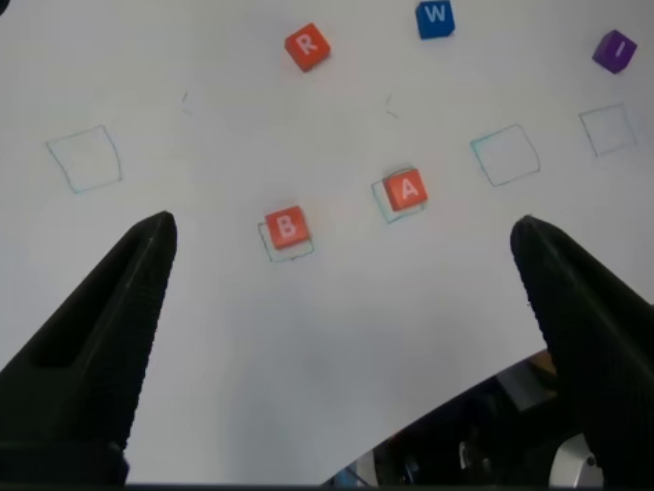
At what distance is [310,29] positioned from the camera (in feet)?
1.292

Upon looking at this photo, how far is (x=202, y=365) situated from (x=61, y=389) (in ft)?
1.015

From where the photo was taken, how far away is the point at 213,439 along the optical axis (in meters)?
0.368

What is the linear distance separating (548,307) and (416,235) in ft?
0.973

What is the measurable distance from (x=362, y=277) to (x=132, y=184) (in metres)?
0.216

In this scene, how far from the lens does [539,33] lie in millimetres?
456

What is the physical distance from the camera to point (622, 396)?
0.094 meters

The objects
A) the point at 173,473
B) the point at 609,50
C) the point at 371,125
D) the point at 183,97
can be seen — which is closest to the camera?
the point at 173,473

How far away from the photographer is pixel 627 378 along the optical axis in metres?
0.093

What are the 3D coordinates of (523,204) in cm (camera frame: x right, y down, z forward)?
(18.8, -4.0, 43.7)

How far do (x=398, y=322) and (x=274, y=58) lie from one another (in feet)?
0.867

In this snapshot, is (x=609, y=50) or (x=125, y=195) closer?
(x=125, y=195)

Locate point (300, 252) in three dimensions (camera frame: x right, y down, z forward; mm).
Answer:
(-24, 6, 394)

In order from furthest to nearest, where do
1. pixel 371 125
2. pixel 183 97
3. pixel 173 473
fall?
1. pixel 371 125
2. pixel 183 97
3. pixel 173 473

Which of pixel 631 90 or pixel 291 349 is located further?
pixel 631 90

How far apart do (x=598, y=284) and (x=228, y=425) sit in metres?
0.332

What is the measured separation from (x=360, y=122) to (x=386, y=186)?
0.065 m

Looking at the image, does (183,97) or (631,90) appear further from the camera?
(631,90)

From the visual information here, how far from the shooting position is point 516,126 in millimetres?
442

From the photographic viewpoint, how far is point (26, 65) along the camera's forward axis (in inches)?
14.35

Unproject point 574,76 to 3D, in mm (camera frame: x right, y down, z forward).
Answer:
(249, -170, 459)

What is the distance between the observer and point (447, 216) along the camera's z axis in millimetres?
422

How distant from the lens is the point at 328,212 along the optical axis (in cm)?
40.1
